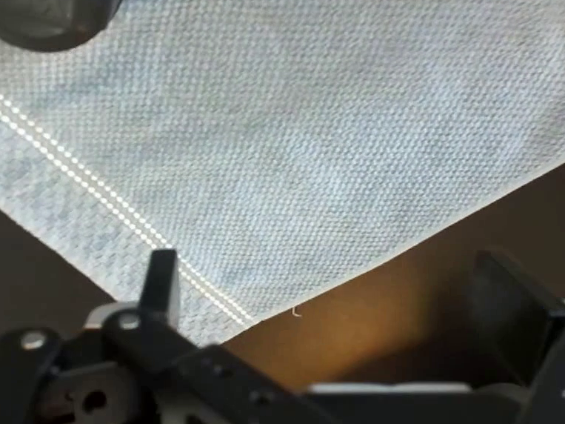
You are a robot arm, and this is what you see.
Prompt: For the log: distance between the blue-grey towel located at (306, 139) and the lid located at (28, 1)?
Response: The distance is about 0.184 meters.

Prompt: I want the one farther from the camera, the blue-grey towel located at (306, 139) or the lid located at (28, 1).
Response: The farther one is the blue-grey towel.

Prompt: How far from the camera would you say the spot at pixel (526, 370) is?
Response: I'd estimate 0.139 meters.

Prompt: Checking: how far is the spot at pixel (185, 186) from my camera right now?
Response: Somewhere near 0.350 meters.

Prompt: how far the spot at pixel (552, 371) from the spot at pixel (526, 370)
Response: Looks like 0.043 meters.

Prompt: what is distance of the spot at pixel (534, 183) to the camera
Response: 0.393 meters or so.

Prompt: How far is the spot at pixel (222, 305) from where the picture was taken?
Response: 0.417 meters or so.

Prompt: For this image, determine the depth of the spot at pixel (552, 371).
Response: Somewhere near 0.099 meters.

